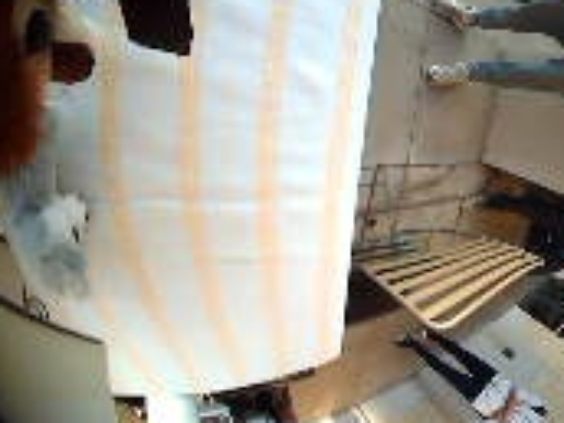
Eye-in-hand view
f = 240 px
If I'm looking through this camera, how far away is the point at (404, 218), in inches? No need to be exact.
Looks like 50 inches.
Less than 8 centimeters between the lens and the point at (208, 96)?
no
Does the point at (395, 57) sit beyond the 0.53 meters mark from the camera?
yes
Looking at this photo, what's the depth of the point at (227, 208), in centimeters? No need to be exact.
I'd estimate 22 centimeters.
